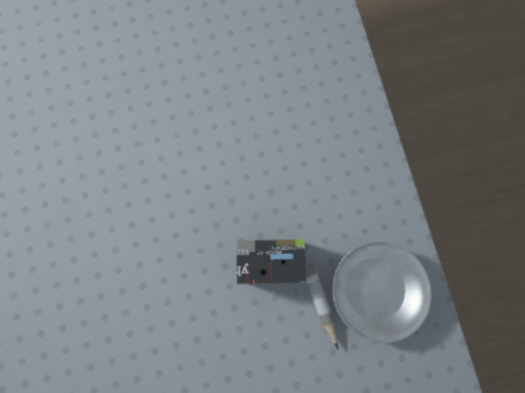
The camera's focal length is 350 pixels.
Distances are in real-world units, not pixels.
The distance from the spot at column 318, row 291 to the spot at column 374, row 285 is 2.9 inches.
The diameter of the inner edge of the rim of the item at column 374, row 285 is 4.4 inches.
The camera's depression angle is 80°.
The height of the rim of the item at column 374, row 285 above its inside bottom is 1.0 inches.
